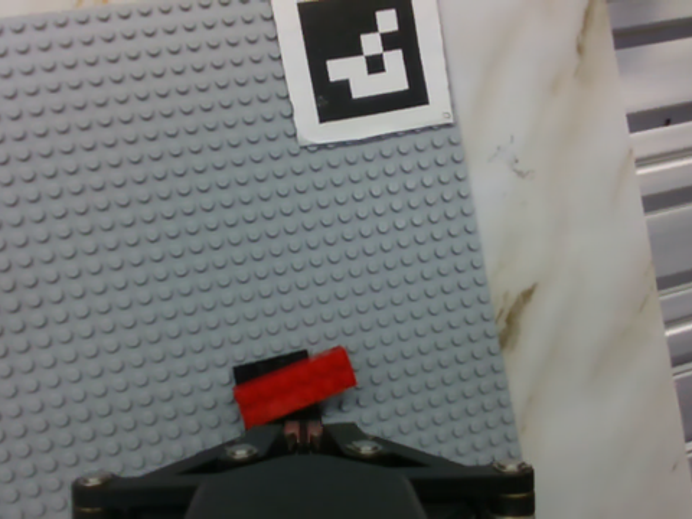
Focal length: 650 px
Q1. What is the true 3D distance from the red brick at pixel 296,388 to the spot at pixel 384,165?
[1] 0.36 metres
[2] 0.16 metres
[3] 0.10 metres
[4] 0.24 metres
A1. 3

Q2. how far apart the spot at pixel 676,254 and the spot at pixel 565,81
[1] 0.02 metres
[2] 0.03 metres
[3] 0.06 metres
[4] 0.10 metres
A2. 4

Q3. Measure how far the spot at pixel 668,62 and the spot at pixel 407,169 are from each other.
[1] 0.14 metres
[2] 0.86 metres
[3] 0.47 metres
[4] 0.26 metres
A3. 1

Q4. camera to the red brick at pixel 296,388 distance pls
[1] 0.17 metres
[2] 0.39 metres
[3] 0.26 metres
A4. 3

Q5. Work out how far the spot at pixel 384,165 is from the camera's viewpoint.
[1] 0.28 metres
[2] 0.44 metres
A5. 1

